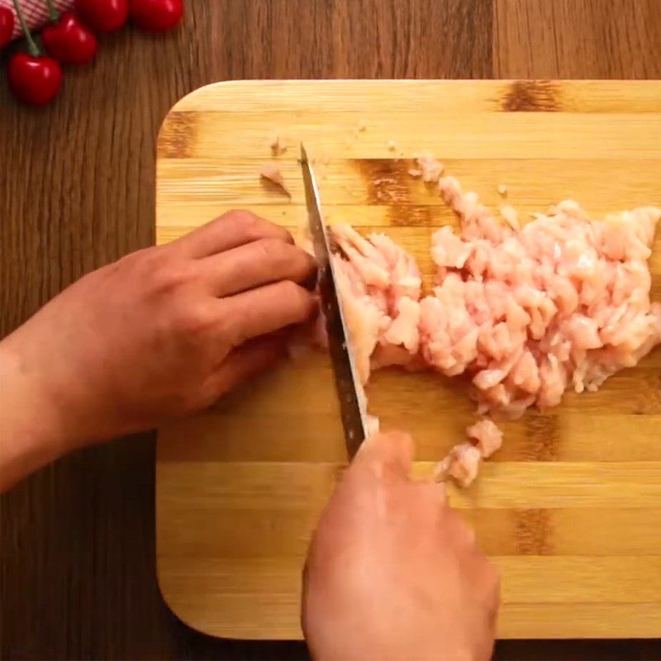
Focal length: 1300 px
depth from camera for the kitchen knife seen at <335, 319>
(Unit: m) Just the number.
0.635

